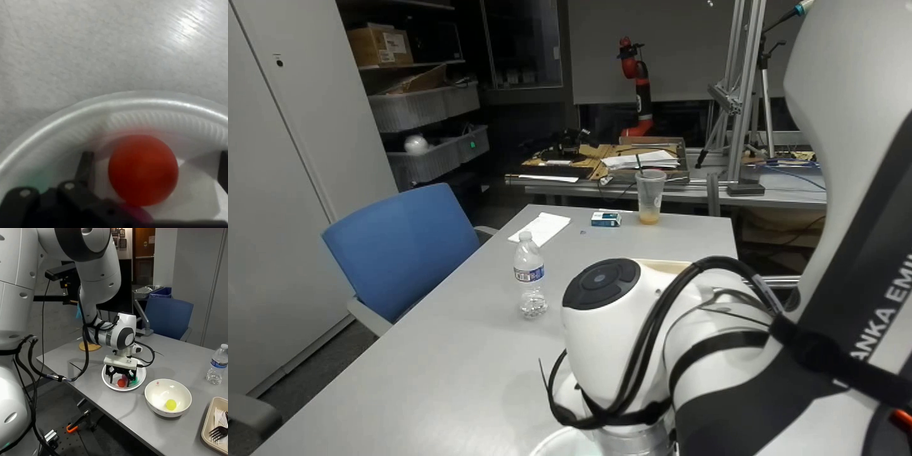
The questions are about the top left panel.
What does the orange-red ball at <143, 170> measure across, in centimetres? Around 4.3 centimetres, I'd say.
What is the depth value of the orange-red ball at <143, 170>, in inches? Estimated at 5.8 inches.
